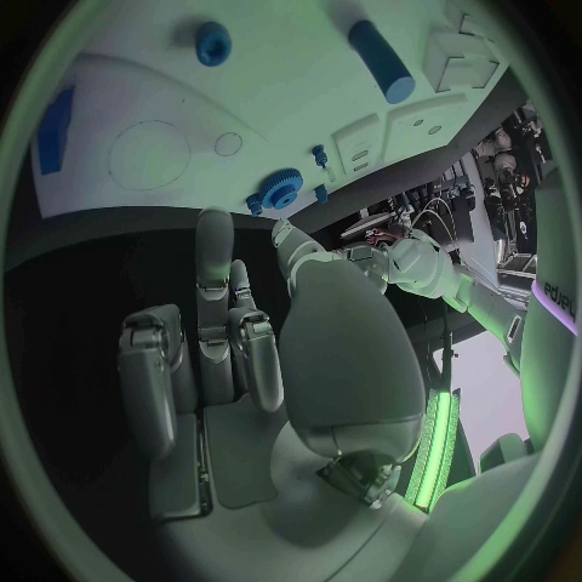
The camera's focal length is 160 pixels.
Question: what depth is the point at <193, 165> at
[mm] Roughly is fine.
Answer: About 112 mm.

Question: Which has the larger distance to the camera, the gear near <280, 189> or the point at <194, 184>?
Answer: Probably the gear near <280, 189>.

Question: The point at <187, 171> vs the point at <247, 203>, which is nearer the lens?
Answer: Closer: the point at <187, 171>

Question: Is the point at <250, 178> in front of the point at <286, 195>, as seen from the camera? Yes or no?
Answer: yes

Question: How far into the scene is the point at <181, 147>, counting from the camera? [mm] Roughly is fine.
Answer: I'd say 89 mm.

Question: Based on this photo, what's the distance between the point at <286, 195> and the gear near <280, 189>? [mm] Roughly is fine.
Answer: Close to 10 mm.

Question: What's the straight distance from the point at <250, 178> over to the point at <187, 171>? [mm] Roughly is fine.
Answer: roughly 76 mm

